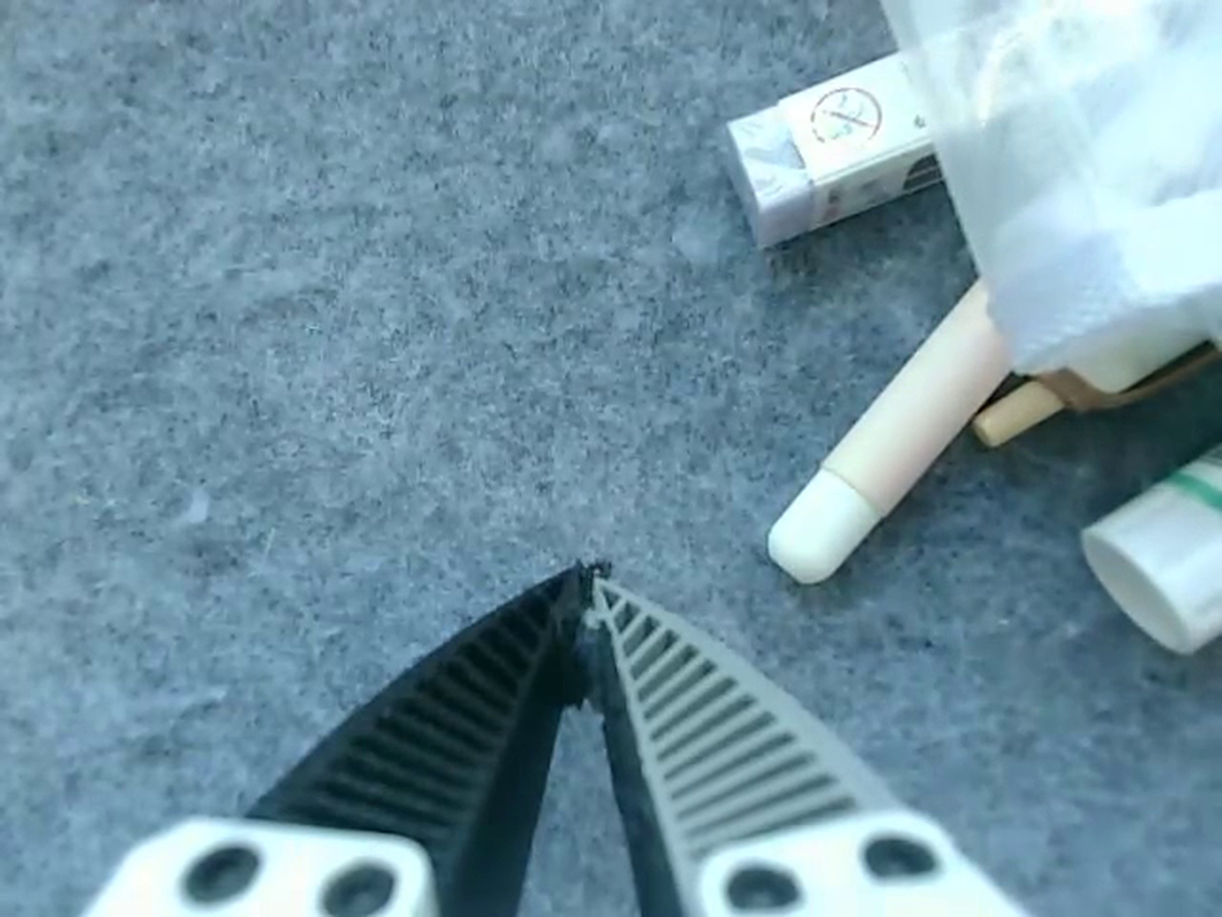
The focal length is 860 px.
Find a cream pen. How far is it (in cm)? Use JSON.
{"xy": [898, 438], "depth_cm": 12.9}
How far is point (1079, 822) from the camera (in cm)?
12.4
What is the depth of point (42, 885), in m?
0.149
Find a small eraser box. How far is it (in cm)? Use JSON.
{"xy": [841, 144], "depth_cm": 12.7}
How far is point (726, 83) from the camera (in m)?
0.149
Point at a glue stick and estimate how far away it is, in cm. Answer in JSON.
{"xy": [1165, 564], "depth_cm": 11.2}
